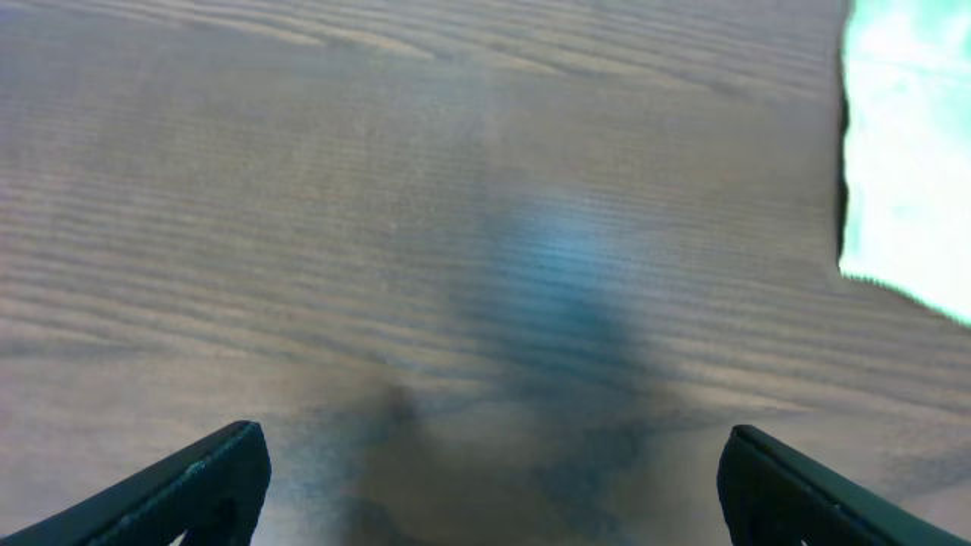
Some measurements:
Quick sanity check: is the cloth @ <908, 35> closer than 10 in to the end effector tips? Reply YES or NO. NO
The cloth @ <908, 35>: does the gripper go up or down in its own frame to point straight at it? up
